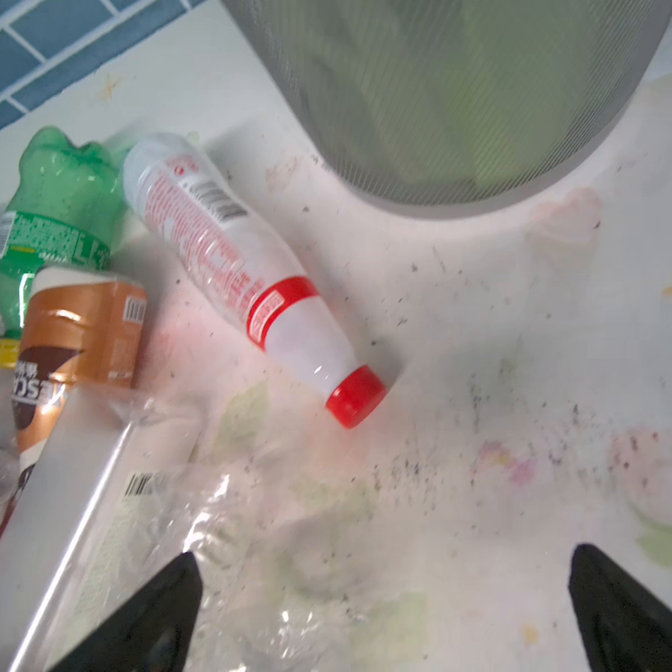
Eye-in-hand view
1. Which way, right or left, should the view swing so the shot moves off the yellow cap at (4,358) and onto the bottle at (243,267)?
right
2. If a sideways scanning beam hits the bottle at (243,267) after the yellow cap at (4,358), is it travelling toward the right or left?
right
